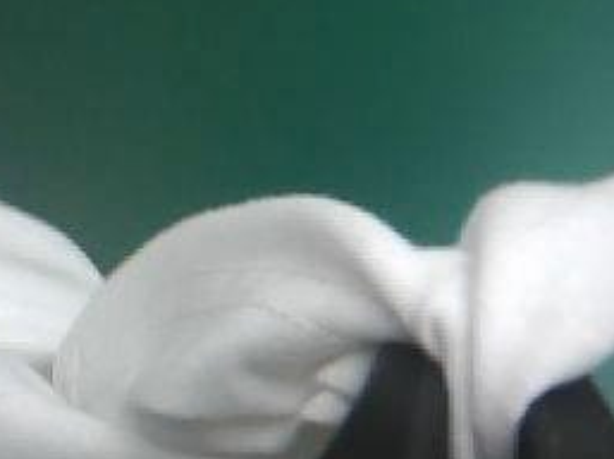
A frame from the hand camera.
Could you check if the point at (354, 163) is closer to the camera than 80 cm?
Yes

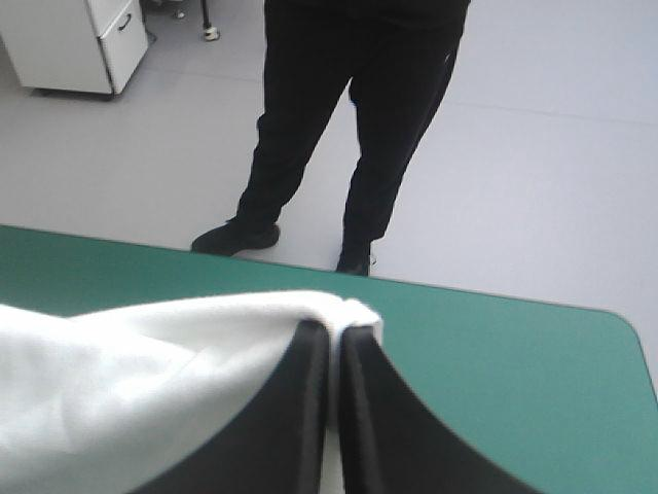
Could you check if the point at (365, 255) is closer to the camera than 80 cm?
No

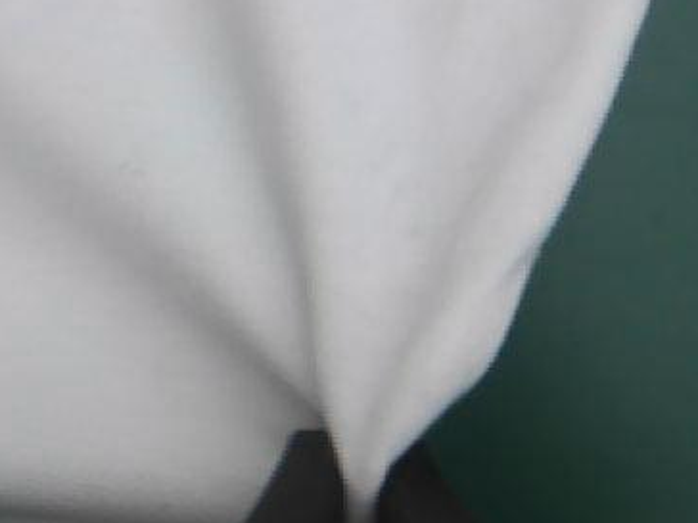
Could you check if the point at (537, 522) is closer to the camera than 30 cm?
Yes

